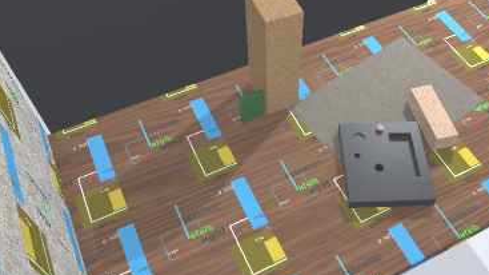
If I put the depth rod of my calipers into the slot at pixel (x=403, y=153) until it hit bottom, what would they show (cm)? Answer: 1.3
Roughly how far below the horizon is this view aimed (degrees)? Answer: 55
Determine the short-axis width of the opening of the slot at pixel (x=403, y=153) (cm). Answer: 4.6
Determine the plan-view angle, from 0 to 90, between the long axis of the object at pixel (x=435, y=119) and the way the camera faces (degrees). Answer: 8
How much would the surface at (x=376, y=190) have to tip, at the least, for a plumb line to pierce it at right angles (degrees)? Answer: 0
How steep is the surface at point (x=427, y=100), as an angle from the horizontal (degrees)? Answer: 1
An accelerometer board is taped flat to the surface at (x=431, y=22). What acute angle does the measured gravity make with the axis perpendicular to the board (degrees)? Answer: 0
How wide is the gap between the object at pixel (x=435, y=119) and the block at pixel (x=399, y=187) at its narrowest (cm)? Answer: 1.2
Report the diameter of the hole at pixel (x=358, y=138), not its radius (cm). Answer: 2.6
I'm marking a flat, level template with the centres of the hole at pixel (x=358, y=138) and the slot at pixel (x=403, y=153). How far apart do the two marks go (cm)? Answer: 9.3
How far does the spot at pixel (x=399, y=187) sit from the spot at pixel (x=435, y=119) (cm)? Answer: 17.2
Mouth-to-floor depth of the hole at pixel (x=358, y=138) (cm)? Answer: 0.3
